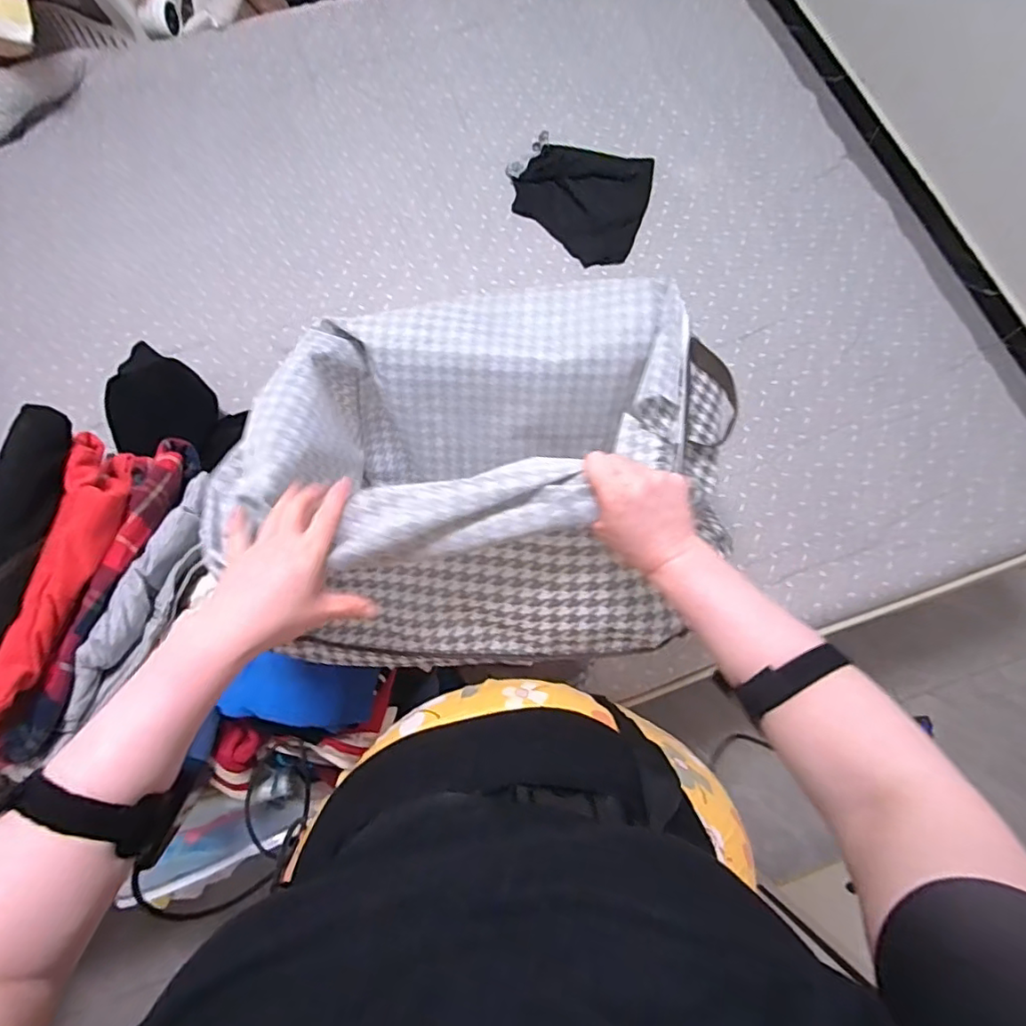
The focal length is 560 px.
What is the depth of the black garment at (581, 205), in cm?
121.4
